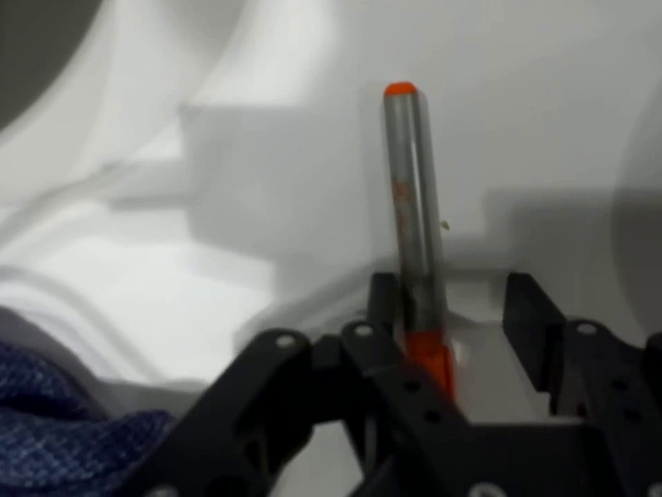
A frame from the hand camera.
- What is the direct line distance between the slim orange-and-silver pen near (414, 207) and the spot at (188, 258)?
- Straight line: 77 millimeters.
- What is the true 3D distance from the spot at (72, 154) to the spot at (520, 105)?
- They're about 141 millimeters apart.
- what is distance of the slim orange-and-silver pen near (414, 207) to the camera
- Approximately 161 millimeters.
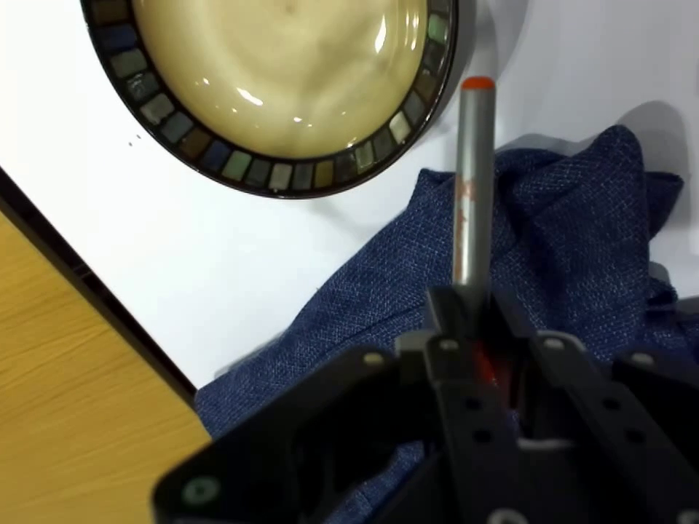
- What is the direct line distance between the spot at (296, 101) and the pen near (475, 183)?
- Straight line: 220 millimeters.
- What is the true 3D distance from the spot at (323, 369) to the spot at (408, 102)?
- They're about 225 millimeters apart.
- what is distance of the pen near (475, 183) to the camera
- Approximately 150 millimeters.
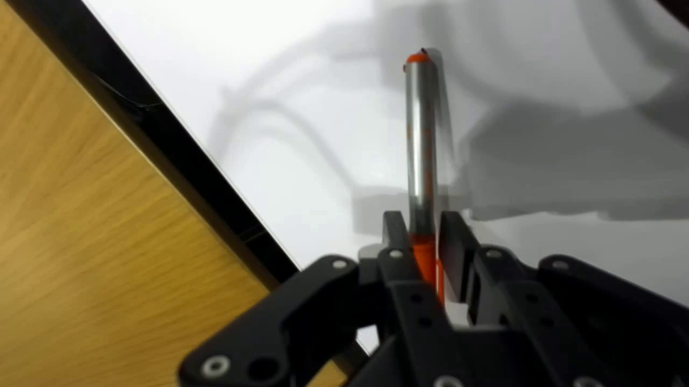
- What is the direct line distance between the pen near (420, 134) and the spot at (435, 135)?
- Straight line: 9 millimeters.
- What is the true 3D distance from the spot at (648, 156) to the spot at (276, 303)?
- They're about 160 millimeters apart.
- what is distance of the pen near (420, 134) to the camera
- Approximately 165 millimeters.
